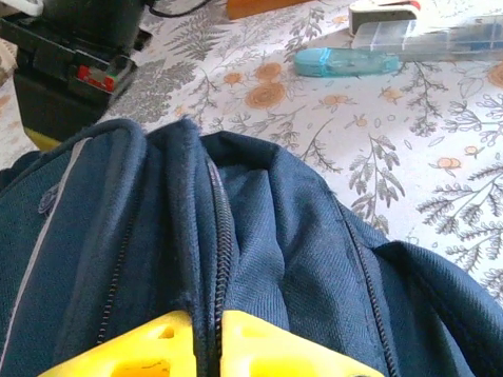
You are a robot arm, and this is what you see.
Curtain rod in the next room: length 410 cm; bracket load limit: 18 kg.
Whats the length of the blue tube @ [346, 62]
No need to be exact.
94mm or so.
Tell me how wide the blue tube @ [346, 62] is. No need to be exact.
It measures about 26mm.
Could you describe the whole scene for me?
A navy blue fabric item with zippers is bunched up in front of yellow gripper fingers. Behind it is a surface with a floral and leaf pattern, holding a turquoise object and a translucent plastic case near the top right. A dark device with a cable stands at the upper left.
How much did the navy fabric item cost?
I can't tell its price from the photo.
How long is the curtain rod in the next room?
410 cm
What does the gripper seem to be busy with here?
Handling a navy zippered fabric item
